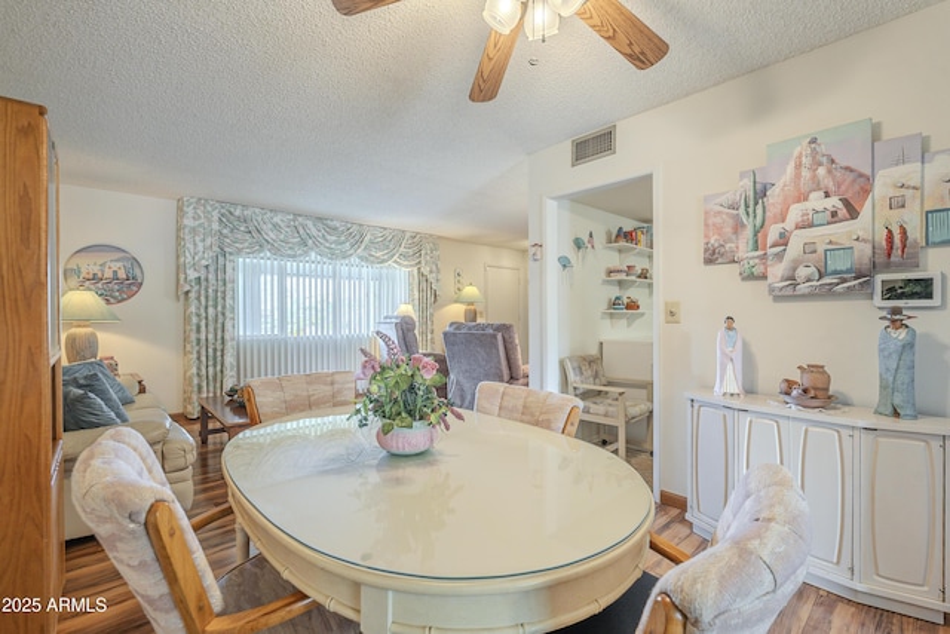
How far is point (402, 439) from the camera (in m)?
1.235
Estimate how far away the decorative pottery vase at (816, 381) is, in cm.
182.1
